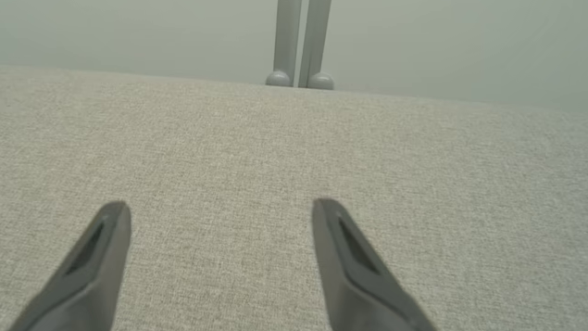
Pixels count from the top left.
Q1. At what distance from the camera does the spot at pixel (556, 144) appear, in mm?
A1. about 402 mm

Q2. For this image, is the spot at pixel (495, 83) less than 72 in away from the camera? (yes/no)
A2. yes

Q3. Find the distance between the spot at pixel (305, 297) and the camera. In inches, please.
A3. about 9.4 in

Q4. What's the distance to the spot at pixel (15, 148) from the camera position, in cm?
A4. about 31.1 cm

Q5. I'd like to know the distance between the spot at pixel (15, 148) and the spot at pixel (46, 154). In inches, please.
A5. about 1.1 in

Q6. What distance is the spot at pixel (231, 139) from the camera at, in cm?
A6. about 35.0 cm

